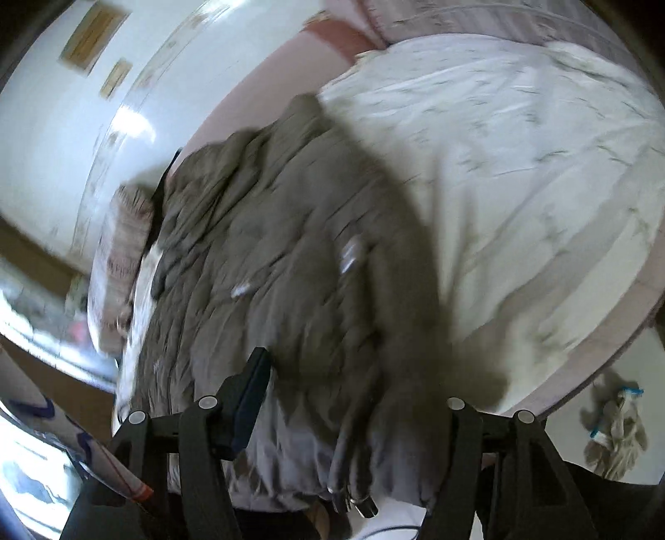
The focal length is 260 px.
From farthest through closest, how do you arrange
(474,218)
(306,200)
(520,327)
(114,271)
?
(114,271) > (306,200) > (474,218) > (520,327)

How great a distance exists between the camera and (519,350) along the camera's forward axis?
0.275 feet

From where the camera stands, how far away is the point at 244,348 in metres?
0.156

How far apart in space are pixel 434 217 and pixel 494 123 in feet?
0.338

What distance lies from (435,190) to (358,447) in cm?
15.3

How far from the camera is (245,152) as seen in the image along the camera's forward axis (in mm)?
334

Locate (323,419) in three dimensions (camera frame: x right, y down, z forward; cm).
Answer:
(-0.2, 4.7, 8.4)

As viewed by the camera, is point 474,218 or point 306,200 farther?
point 306,200

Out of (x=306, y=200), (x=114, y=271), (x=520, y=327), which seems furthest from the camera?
(x=114, y=271)

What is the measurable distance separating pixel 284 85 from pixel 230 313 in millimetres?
628

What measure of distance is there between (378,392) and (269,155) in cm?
33.3

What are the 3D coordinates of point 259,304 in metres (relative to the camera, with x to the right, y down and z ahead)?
(-0.046, 0.010, 0.165)

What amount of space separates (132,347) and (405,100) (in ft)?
3.108

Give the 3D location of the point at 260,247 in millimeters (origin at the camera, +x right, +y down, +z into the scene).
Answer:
(-58, -35, 211)

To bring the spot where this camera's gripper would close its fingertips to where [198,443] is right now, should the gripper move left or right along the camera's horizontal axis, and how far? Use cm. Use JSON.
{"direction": "left", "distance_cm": 3.5}

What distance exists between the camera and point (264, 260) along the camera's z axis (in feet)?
0.637

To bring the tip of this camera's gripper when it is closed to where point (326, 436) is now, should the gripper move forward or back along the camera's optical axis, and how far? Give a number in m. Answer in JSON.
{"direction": "back", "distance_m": 0.051}

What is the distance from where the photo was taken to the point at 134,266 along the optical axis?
2.559 ft

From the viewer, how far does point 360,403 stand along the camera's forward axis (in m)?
0.078

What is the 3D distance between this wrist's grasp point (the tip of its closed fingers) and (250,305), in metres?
0.079

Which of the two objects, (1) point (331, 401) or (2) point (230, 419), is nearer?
(2) point (230, 419)

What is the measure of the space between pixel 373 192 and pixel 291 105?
32.3 cm

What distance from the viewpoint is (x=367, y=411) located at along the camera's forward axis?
76 mm

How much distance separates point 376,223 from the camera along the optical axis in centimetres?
13.6

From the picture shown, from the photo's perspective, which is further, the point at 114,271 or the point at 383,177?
the point at 114,271

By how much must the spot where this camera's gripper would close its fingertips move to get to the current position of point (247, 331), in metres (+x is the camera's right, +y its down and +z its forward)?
(-0.054, -0.008, 0.033)

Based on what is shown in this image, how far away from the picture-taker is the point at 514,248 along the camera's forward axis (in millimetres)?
100
